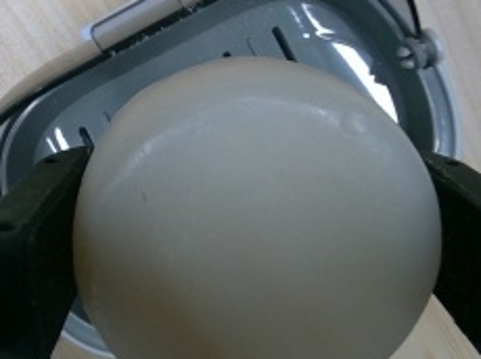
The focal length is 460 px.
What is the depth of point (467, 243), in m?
0.076
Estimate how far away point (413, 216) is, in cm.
7.5
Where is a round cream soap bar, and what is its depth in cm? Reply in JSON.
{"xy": [258, 222], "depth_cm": 7.3}
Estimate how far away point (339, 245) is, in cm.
7.4
